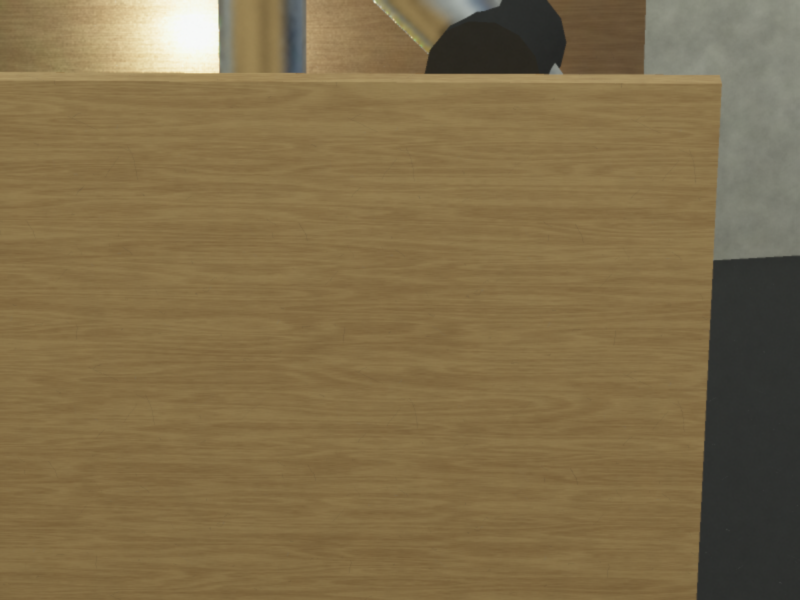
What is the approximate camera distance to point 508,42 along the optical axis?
5.818 ft

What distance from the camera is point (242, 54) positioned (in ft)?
6.070

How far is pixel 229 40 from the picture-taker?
185.2 cm

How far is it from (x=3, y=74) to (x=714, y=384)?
2821 millimetres

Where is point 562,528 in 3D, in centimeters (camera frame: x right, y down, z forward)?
(13.3, 18.7, 178.1)

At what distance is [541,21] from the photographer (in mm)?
1825

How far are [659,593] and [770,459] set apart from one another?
89.35 inches

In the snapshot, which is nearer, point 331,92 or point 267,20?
point 331,92

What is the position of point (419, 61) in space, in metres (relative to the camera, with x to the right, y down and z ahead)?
(0.024, -0.298, 2.711)

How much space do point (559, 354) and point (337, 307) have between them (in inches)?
7.05

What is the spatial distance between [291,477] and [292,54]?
0.365 meters

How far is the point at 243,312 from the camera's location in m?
1.715

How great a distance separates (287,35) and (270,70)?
3.3 cm

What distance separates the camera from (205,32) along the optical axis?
2711 millimetres

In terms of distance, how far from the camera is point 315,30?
270.2 cm

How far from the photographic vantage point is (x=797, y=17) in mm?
4640

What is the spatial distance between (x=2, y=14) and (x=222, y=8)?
0.940m

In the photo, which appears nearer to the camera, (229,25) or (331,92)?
(331,92)

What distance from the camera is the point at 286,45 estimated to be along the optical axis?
1.850 meters

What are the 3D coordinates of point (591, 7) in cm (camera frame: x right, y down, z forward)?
(23.5, -35.9, 267.0)
